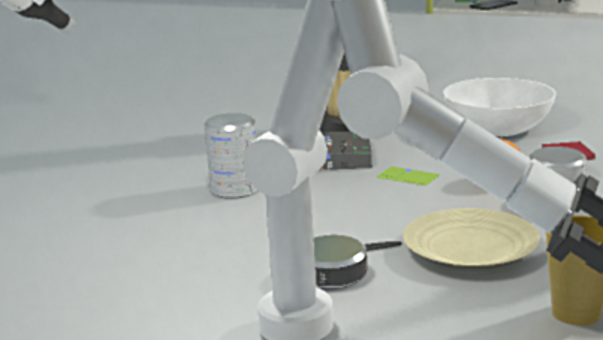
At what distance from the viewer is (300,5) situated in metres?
2.780

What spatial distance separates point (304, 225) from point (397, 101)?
21.0 centimetres

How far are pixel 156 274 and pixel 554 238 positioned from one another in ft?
1.781

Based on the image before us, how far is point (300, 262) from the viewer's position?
936 mm

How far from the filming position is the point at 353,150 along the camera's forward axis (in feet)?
4.726

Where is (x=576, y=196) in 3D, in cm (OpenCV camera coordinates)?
(24.4, 2.4, 79.3)

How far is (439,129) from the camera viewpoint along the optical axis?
0.781 metres

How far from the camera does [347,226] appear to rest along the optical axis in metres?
1.234

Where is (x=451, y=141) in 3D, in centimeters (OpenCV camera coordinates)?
(12.9, -2.5, 78.2)

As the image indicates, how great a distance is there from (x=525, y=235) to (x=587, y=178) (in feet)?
1.115

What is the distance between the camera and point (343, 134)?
4.988 ft

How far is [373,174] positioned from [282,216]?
515 millimetres

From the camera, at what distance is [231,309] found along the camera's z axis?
3.407 ft

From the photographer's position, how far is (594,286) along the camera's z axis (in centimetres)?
93.5

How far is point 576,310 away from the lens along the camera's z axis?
949 mm

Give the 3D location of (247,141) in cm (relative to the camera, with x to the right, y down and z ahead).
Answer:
(-7.6, -4.1, 132.7)
